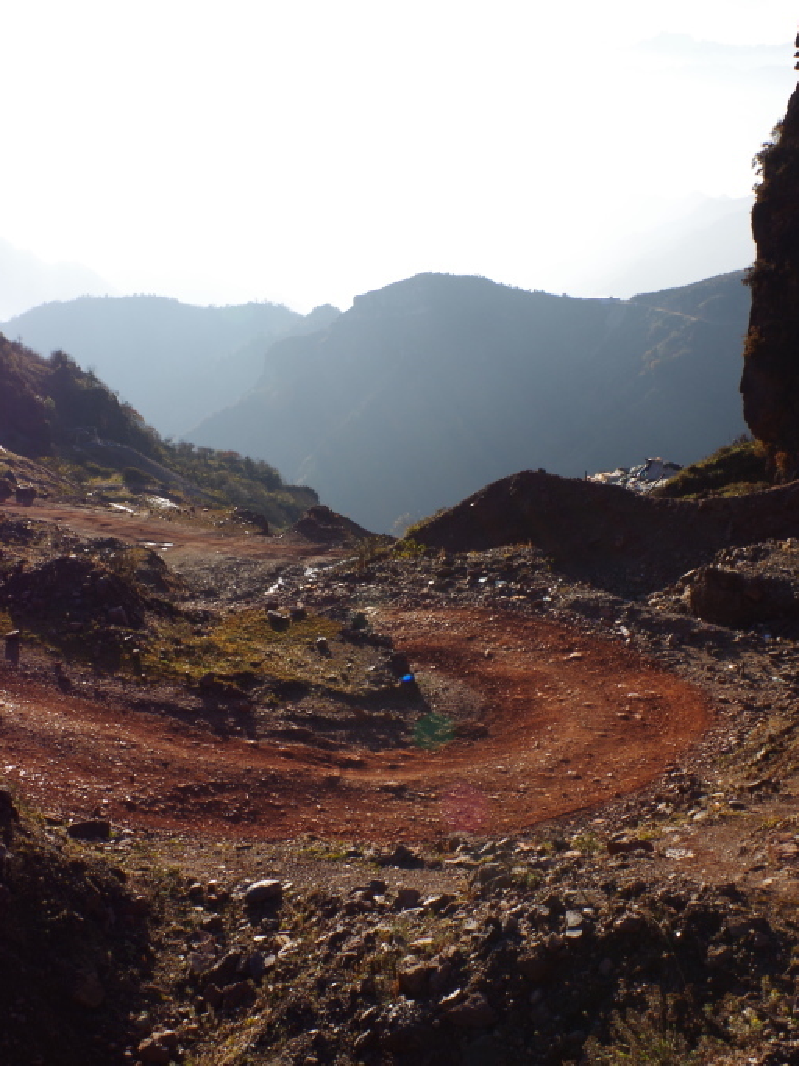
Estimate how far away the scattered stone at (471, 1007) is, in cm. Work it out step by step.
Edge pixels: (441, 1017), (495, 1017)
Physical size ≈ 27.5 cm
Size in pixels = 495 - 441 = 54 px
Focal length ≈ 840 px
Distance = focal length · physical size / size in pixels = 840 · 27.5 / 54 = 427.8 cm
